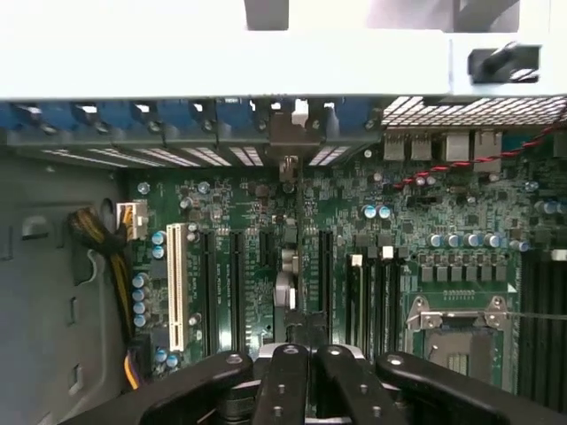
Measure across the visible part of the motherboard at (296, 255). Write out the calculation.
Actual size ≈ 27.5 cm
Edge pixels: (132, 249), (521, 264)
Apparent size = √((521 - 132)² + (264 - 249)²) = 389 px
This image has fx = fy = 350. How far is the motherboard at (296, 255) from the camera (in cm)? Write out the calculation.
Distance = focal length × actual size / apparent size = 350 × 27.5 / 389 = 24.7 cm
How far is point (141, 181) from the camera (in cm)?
24.1
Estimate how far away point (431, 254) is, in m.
0.244
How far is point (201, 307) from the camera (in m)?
0.243
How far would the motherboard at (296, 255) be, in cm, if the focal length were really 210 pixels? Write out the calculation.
Distance = focal length × actual size / apparent size = 210 × 27.5 / 389 = 14.8 cm
